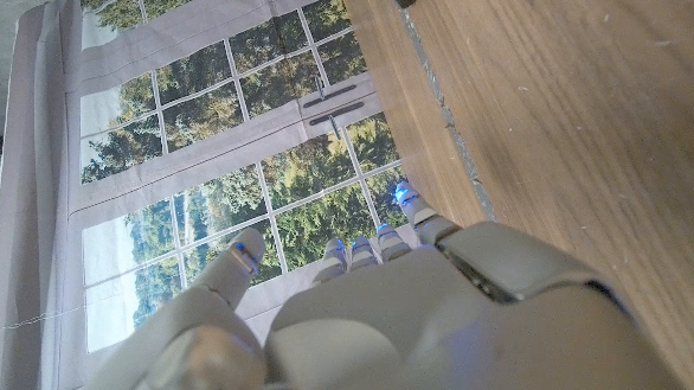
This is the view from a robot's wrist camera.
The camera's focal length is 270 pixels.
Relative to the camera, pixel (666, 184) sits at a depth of 10.4 cm.
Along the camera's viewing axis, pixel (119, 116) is 65.2 cm out.
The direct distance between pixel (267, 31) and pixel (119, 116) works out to 40.5 cm.
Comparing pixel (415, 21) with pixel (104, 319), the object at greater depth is pixel (104, 319).
